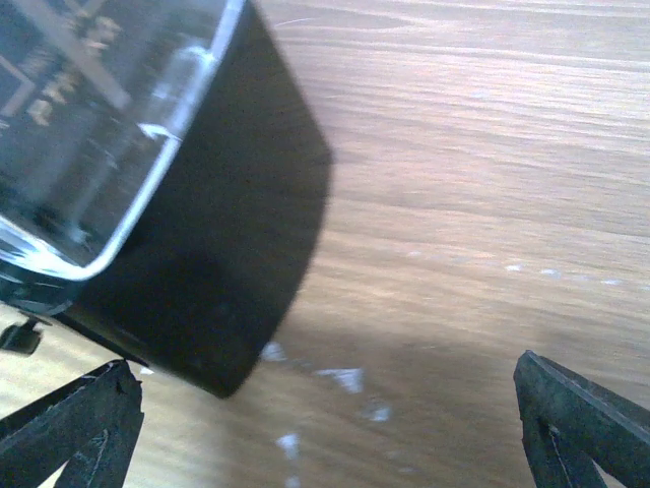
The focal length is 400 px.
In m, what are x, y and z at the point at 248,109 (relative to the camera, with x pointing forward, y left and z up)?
(0.087, 0.017, 0.030)

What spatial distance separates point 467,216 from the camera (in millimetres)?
127

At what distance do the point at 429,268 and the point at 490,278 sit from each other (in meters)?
0.02

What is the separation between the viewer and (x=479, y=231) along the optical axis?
12.4 centimetres

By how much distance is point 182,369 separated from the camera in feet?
0.30

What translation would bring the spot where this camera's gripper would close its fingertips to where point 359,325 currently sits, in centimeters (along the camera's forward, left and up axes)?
(2.3, -0.9, 0.9)

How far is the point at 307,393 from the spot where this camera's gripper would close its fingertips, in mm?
20

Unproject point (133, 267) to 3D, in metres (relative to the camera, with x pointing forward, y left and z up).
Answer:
(0.071, 0.034, -0.004)

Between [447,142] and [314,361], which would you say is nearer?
[314,361]

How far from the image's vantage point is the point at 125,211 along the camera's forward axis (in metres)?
0.07

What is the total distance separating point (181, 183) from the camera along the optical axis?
0.07 metres

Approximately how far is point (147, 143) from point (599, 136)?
0.14 meters

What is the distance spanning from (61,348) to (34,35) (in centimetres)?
10.9

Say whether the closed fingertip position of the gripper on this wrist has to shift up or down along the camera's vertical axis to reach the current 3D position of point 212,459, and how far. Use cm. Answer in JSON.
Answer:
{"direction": "down", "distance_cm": 2.6}

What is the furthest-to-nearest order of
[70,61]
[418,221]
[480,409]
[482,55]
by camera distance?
1. [482,55]
2. [418,221]
3. [480,409]
4. [70,61]

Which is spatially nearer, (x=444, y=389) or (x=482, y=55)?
(x=444, y=389)

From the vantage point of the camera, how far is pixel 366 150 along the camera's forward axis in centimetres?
14.4

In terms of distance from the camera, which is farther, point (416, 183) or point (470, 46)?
point (470, 46)

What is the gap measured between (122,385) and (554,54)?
17.7 centimetres

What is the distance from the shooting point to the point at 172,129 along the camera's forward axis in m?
0.07

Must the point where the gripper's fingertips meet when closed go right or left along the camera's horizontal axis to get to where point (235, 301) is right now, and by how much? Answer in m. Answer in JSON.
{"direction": "left", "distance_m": 0.024}

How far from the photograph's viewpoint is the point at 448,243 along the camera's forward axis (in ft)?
0.41

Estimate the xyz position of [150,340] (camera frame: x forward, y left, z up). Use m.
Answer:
(0.079, 0.035, -0.019)

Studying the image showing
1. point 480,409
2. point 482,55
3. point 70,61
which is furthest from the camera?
point 482,55

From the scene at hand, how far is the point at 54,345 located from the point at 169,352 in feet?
0.24

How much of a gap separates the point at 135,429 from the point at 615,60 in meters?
0.19

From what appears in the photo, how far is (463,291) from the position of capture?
11.7 cm
